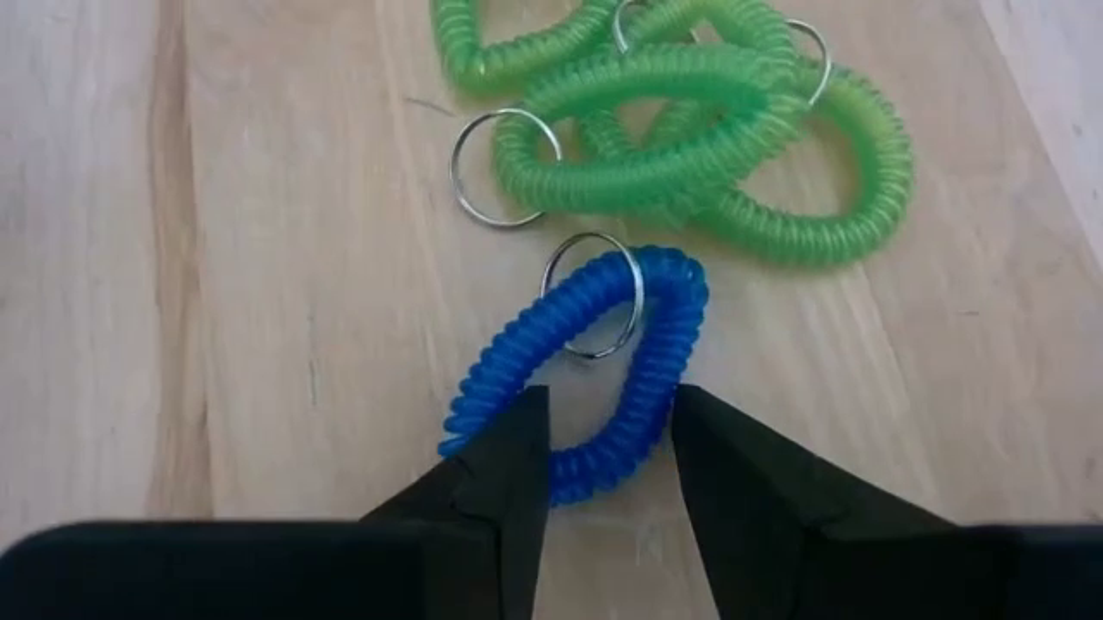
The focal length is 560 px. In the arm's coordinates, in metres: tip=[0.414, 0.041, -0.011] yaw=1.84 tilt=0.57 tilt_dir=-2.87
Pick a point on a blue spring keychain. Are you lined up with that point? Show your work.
Blue spring keychain: pixel (652, 274)
Where the gripper would land: (608, 407)
Offset right in the picture ≈ 0.008 m
Offset up in the picture ≈ 0.024 m
Picture right, in the arm's axes = (cos(yaw), sin(yaw)) = (cos(1.84), sin(1.84)) = (-0.266, 0.964)
Picture up, in the arm's axes = (-sin(yaw), cos(yaw)) = (-0.964, -0.266)
Move = offset right × picture right + offset up × picture up = 0.008 × (-0.266, 0.964) + 0.024 × (-0.964, -0.266) = (-0.025, 0.001) m
Goal = tip + move = (0.414, 0.041) + (-0.025, 0.001) = (0.389, 0.042) m
Length of the move = √((-0.025)² + 0.001²) = 0.025 m
Lined up (within 0.02 m)? 0.025 ≥ 0.02, so no
